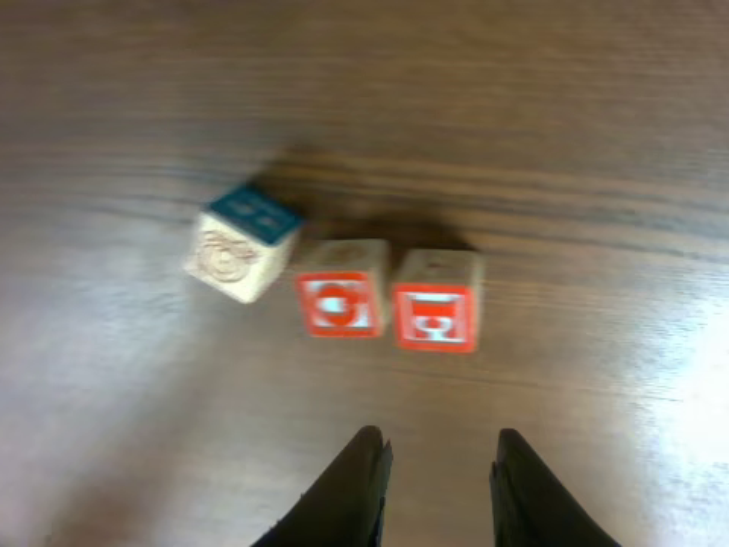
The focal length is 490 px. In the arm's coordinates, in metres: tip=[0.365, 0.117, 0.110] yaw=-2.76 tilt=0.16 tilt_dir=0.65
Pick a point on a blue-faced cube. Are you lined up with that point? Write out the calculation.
Blue-faced cube: pixel (246, 230)
Where the gripper would land: (483, 225)
Error right in the image: about -0.087 m
Error up in the image: about 0.003 m
Image right, in the arm's axes = (cos(yaw), sin(yaw)) = (cos(-2.76), sin(-2.76)) = (-0.928, -0.372)
Image up, in the arm's axes = (-sin(yaw), cos(yaw)) = (0.372, -0.928)
Move = error right * image right + error up * image up = -0.087 * (-0.928, -0.372) + 0.003 * (0.372, -0.928) = (0.082, 0.030) m
New position = tip + move = (0.365, 0.117) + (0.082, 0.030) = (0.447, 0.147) m
Distance to move = sqrt(0.082^2 + 0.030^2) = 0.087 m
Lined up (within 0.02 m)? 0.087 >= 0.02, so no
